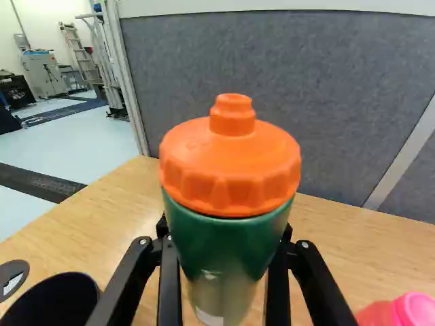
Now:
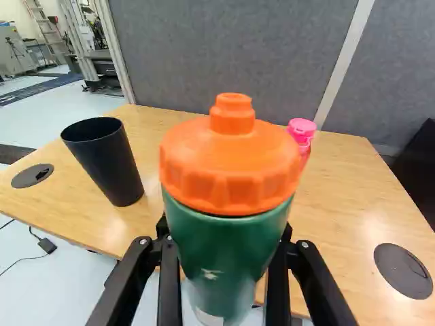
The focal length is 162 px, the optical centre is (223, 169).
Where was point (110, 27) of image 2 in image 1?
[126, 79]
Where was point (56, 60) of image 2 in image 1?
[88, 85]
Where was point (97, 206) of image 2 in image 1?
out of view
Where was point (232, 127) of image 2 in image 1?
moved
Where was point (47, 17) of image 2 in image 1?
[83, 48]
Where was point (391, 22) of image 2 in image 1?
out of view
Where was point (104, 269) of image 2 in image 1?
out of view
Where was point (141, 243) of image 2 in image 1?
on the gripper
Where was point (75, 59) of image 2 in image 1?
[102, 88]
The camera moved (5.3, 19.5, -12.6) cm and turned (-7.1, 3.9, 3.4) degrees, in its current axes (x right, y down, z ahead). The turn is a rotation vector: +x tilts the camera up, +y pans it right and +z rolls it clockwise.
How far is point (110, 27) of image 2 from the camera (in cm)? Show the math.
Match in image 1: (126, 79)
Lens distortion: too large to triangulate
Depth ≈ 59.8 cm
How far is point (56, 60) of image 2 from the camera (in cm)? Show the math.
Match in image 1: (88, 85)
Lens distortion: too large to triangulate
Depth ≈ 491.9 cm
